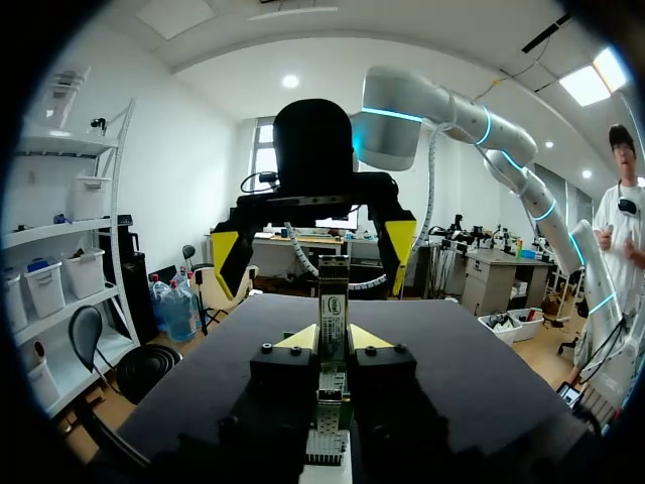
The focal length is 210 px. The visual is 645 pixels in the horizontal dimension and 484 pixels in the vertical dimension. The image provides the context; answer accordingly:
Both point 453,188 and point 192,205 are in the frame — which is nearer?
point 192,205

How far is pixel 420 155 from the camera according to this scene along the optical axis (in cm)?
277.3

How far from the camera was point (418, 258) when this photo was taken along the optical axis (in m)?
2.789

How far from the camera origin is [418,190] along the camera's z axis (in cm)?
284.4

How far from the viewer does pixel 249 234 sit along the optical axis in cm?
14.8

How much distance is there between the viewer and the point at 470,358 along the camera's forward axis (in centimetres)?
32.2

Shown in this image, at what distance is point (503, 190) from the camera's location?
2.422m

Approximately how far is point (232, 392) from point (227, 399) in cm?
1.7

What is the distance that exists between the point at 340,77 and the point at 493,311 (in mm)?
2873

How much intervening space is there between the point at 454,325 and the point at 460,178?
9.651 ft

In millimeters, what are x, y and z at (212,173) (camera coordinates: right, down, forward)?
(-1691, -1023, 2518)

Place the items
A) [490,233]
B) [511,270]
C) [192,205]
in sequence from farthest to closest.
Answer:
[192,205] > [490,233] > [511,270]

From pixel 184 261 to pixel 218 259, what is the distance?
2681mm

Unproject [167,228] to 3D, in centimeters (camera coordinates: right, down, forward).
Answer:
(-181.8, -20.1, 182.2)

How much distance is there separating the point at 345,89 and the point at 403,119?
2491 millimetres

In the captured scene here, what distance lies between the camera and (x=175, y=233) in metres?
1.959

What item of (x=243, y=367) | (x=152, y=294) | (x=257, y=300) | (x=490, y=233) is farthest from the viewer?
(x=490, y=233)

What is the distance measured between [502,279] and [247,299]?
202.6 cm

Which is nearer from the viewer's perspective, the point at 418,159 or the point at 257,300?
the point at 257,300

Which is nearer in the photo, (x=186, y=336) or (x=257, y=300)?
(x=257, y=300)

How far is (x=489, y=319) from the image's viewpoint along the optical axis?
145.2 centimetres

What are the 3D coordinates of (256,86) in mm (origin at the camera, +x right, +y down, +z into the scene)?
(-916, -1938, 1900)

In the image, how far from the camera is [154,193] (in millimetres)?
1561
